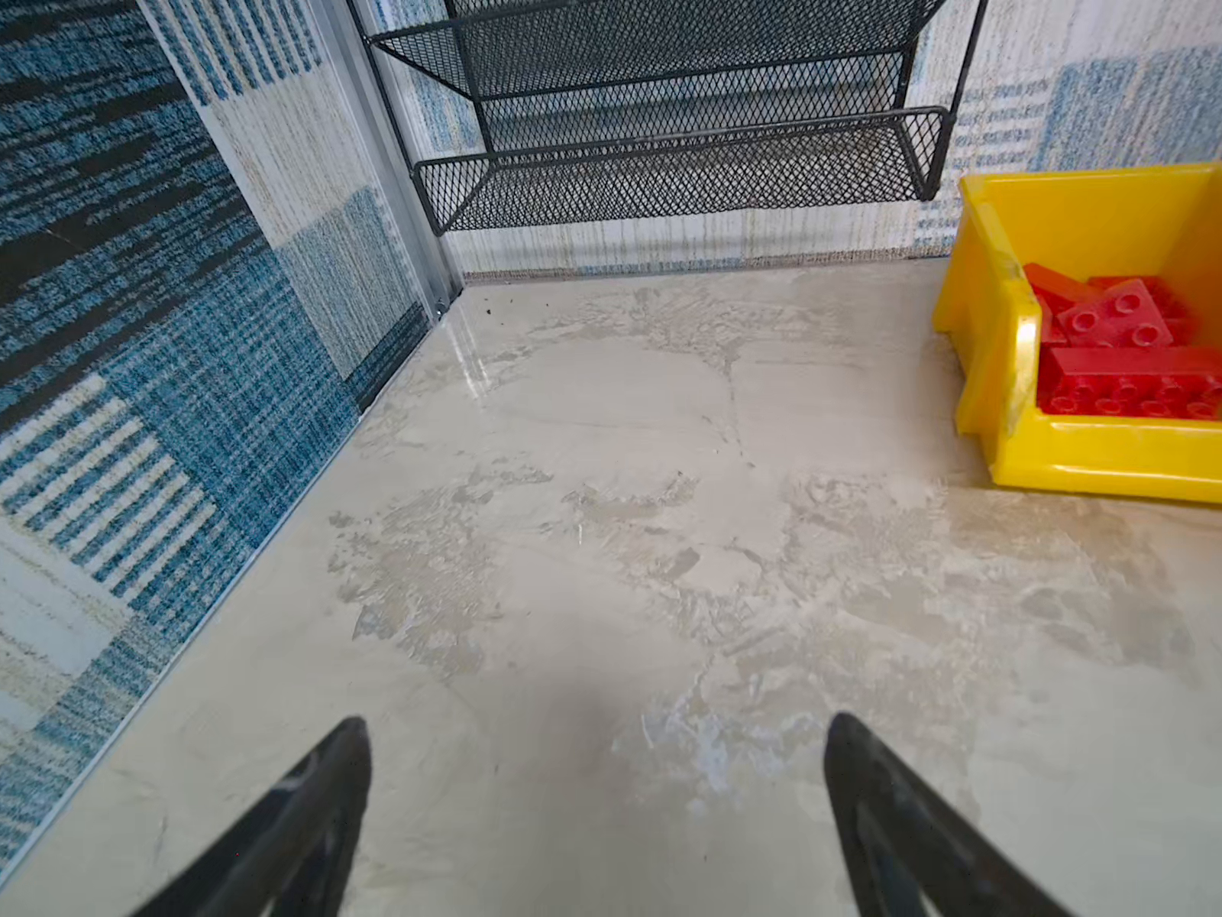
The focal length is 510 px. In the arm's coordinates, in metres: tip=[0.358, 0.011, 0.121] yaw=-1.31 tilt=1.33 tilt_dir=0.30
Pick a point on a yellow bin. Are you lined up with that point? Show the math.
Yellow bin: pixel (1171, 208)
Going straight down, the gripper lands at: (642, 886)
Offset right in the picture ≈ 0.307 m
Offset up in the picture ≈ 0.239 m
Picture right, in the arm's axes = (cos(yaw), sin(yaw)) = (cos(-1.31), sin(-1.31)) = (0.258, -0.966)
Picture up, in the arm's axes = (-sin(yaw), cos(yaw)) = (0.966, 0.258)
Move = offset right · picture right + offset up · picture up = 0.307 · (0.258, -0.966) + 0.239 · (0.966, 0.258) = (0.310, -0.235) m
Goal = tip + move = (0.358, 0.011) + (0.310, -0.235) = (0.668, -0.224) m
Length of the move = √(0.310² + (-0.235)²) = 0.389 m
Lined up (within 0.02 m)? 0.389 ≥ 0.02, so no
